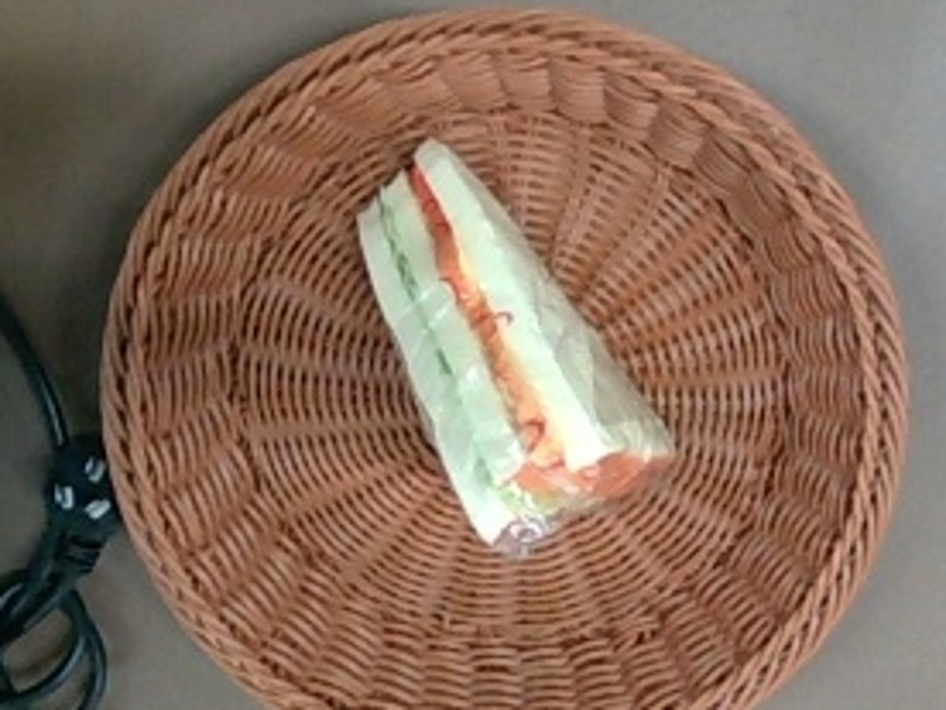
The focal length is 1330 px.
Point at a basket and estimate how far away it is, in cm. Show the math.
Pixel: (251, 619)
Endpoints: (101, 396), (903, 396)
Size in the image = 903 - 101 = 802 px
Real size ≈ 29.2 cm
Distance = focal length · real size / size in the image = 1330 · 29.2 / 802 = 48.4 cm
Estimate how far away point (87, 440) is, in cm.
52.9
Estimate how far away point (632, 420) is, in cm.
44.6
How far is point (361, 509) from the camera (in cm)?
53.6
